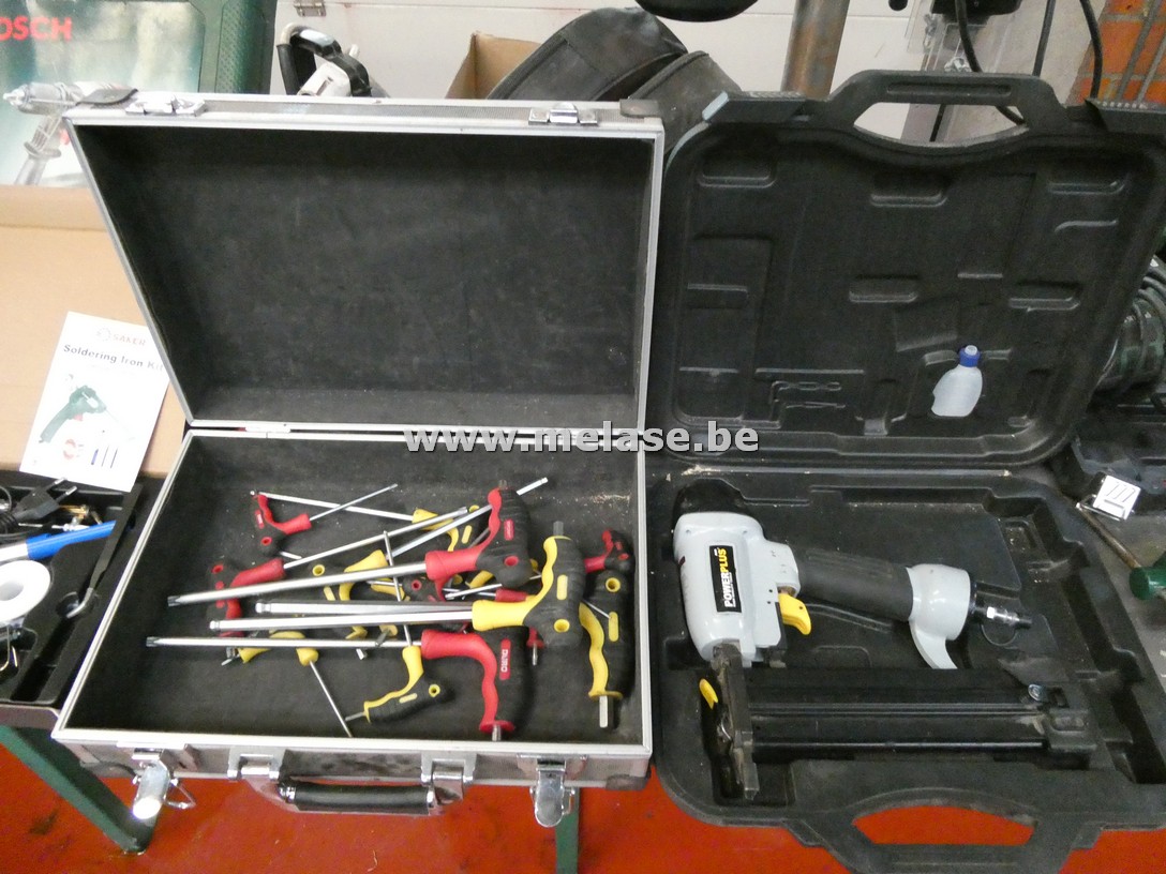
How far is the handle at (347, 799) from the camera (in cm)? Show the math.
Opposite edges: (276, 794), (438, 801)
True size across the view ≈ 12.2 cm
Size in pixels = √((438 - 276)² + (801 - 794)²) = 162 px
Focal length ≈ 810 px
Distance from the camera = focal length · true size / size in pixels = 810 · 12.2 / 162 = 61.0 cm
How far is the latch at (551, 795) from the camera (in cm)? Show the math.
Opposite edges: (553, 761), (553, 828)
True size across the view ≈ 4.8 cm
Size in pixels = 828 - 761 = 67 px
Distance from the camera = focal length · true size / size in pixels = 810 · 4.8 / 67 = 58.0 cm
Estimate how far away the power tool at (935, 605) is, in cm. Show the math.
Opposite edges: (685, 623), (1030, 623)
True size across the view ≈ 28.1 cm
Size in pixels = 1030 - 685 = 345 px
Distance from the camera = focal length · true size / size in pixels = 810 · 28.1 / 345 = 66.0 cm
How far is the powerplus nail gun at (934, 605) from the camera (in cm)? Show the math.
Opposite edges: (685, 621), (1031, 621)
True size across the view ≈ 28.1 cm
Size in pixels = 1031 - 685 = 346 px
Distance from the camera = focal length · true size / size in pixels = 810 · 28.1 / 346 = 65.8 cm
